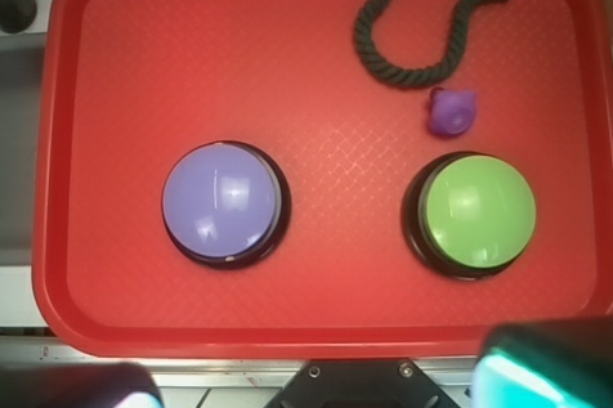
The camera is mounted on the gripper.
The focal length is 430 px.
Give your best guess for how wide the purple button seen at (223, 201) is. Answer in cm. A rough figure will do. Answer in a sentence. The width across the purple button seen at (223, 201) works out to 8 cm.
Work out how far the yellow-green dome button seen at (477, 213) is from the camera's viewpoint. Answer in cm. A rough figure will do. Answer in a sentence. The estimated depth of the yellow-green dome button seen at (477, 213) from the camera is 26 cm.
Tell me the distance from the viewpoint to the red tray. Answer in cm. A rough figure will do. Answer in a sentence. From where the picture was taken, the red tray is about 31 cm away.
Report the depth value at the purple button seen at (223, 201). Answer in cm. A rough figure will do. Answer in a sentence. The distance from the camera to the purple button seen at (223, 201) comes out to 27 cm.
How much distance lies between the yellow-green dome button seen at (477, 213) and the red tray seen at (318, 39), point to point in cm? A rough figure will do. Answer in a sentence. The Euclidean distance from the yellow-green dome button seen at (477, 213) to the red tray measures 17 cm.
